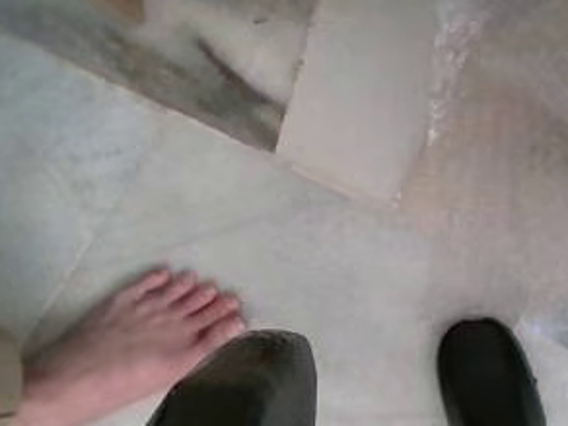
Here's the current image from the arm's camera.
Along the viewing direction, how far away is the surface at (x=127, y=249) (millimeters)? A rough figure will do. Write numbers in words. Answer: six hundred eighty-three millimetres
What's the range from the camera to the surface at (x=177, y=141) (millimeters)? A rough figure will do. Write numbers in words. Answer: six hundred seventy-seven millimetres
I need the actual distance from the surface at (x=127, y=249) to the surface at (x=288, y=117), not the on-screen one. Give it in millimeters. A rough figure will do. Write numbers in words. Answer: one hundred seventy-four millimetres
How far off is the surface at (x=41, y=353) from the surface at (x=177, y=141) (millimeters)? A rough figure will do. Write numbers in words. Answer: two hundred two millimetres
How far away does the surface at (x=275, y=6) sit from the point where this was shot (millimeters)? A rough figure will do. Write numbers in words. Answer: six hundred sixty millimetres
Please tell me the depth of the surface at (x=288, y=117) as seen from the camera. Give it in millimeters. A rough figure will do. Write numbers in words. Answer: six hundred fifty-one millimetres
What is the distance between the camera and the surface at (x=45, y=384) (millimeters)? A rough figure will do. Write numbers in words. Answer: six hundred twenty-seven millimetres
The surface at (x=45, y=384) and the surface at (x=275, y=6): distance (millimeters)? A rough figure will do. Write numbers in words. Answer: three hundred forty-six millimetres
